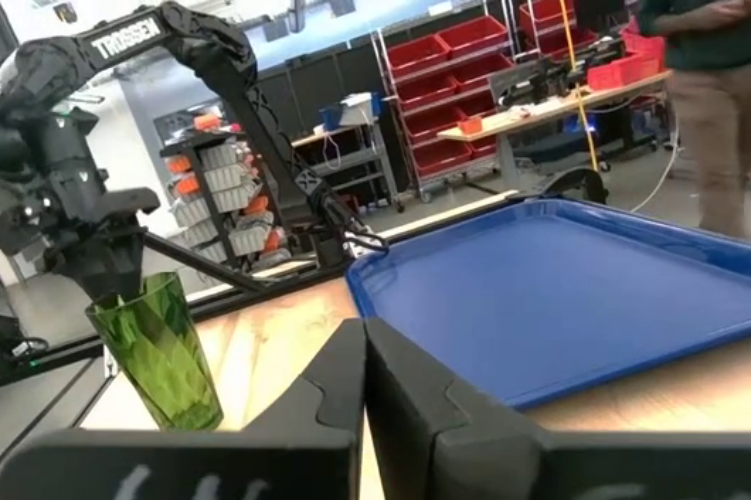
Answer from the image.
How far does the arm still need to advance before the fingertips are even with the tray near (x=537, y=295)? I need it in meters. The tray near (x=537, y=295) is 0.349 meters ahead.
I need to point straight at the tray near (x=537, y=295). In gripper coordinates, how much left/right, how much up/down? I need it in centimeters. Move 22.6 centimeters right and 15.6 centimeters down.
